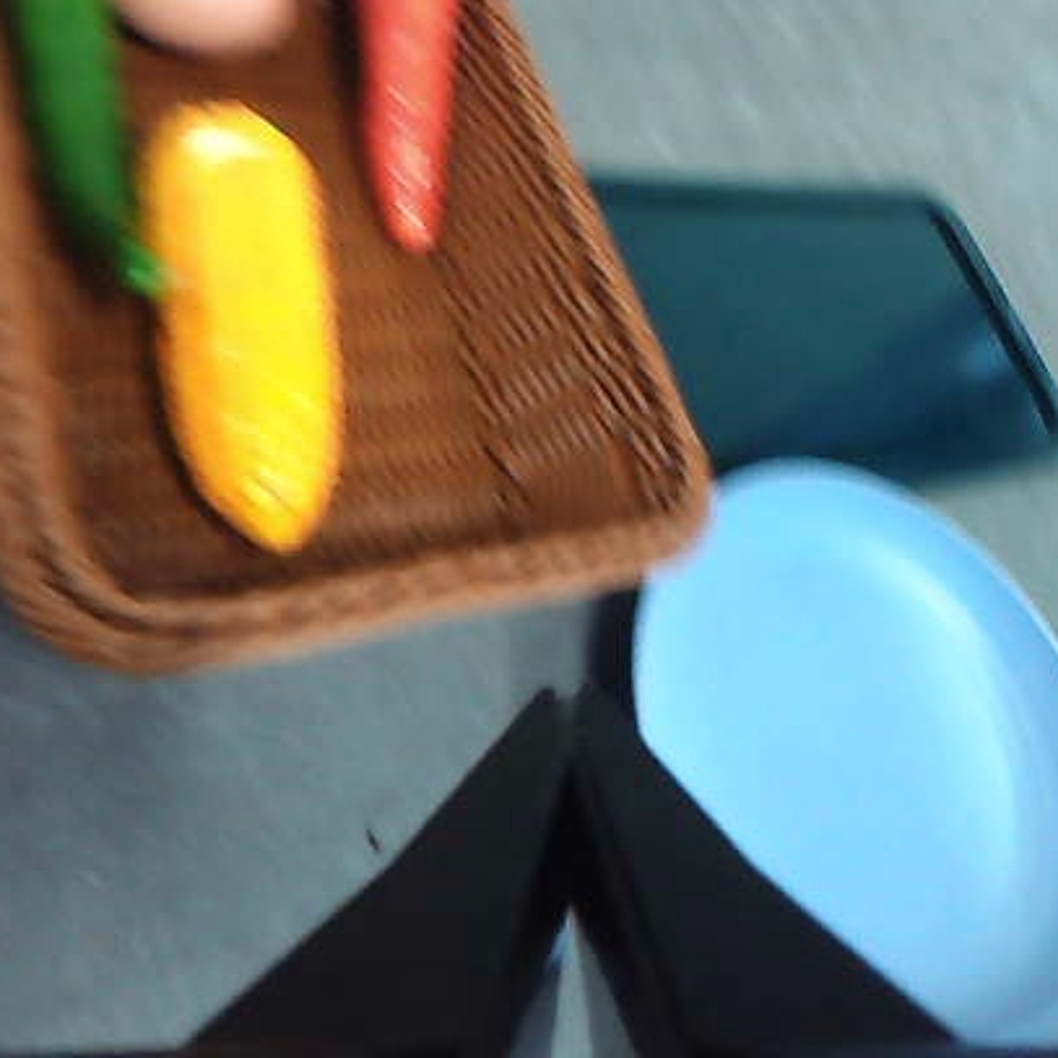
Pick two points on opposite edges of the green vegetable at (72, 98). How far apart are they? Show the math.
Real span ≈ 2.8 cm
Edges: (24, 107), (121, 90)
Apparent span = sqrt((121 - 24)^2 + (107 - 90)^2) = 98 px
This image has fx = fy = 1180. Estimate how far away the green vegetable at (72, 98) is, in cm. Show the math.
Depth = focal length * real span / apparent span = 1180 * 2.8 / 98 = 33.7 cm
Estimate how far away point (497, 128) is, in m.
0.42
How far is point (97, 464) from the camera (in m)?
0.33
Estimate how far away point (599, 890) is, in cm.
9.6
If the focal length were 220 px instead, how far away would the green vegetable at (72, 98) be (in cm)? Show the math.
Depth = focal length * real span / apparent span = 220 * 2.8 / 98 = 6.3 cm
